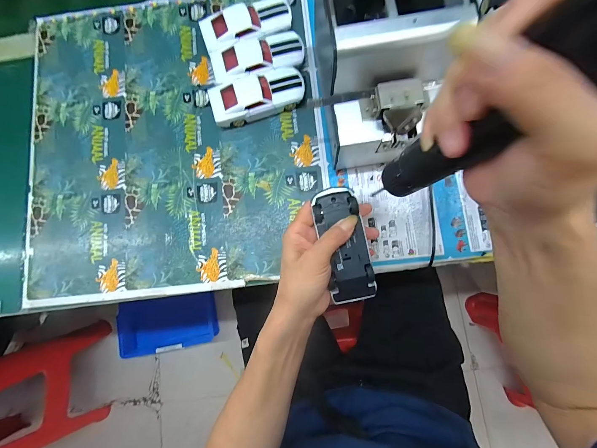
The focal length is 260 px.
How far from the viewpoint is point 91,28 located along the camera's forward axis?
409mm

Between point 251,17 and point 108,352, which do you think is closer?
point 251,17

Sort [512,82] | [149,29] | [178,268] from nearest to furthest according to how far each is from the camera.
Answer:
[512,82]
[178,268]
[149,29]

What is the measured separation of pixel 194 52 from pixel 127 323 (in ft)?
3.52

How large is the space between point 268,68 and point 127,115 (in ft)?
0.73

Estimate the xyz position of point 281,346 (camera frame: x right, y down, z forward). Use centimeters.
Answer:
(-1.9, 13.2, 28.1)

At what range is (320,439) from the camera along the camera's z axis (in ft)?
1.13

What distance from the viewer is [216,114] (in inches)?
13.85

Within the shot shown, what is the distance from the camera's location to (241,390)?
0.991 feet

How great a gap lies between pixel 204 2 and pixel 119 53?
0.508 feet

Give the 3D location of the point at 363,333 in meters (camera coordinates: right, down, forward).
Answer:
(0.131, 0.221, 0.525)

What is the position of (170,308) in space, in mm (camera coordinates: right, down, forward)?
(-531, 351, 1079)

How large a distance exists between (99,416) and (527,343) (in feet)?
4.63

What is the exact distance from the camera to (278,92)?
356mm

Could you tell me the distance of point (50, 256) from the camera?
14.54 inches

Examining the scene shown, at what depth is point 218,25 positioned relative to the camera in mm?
364

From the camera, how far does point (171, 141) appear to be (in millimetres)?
378

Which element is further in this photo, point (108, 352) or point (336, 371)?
point (108, 352)

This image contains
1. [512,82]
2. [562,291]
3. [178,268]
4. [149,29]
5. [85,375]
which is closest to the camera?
[512,82]

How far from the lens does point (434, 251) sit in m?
0.34

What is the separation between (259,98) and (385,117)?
0.17 meters

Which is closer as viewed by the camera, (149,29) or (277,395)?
(277,395)

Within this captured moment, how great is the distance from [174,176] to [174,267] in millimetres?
129
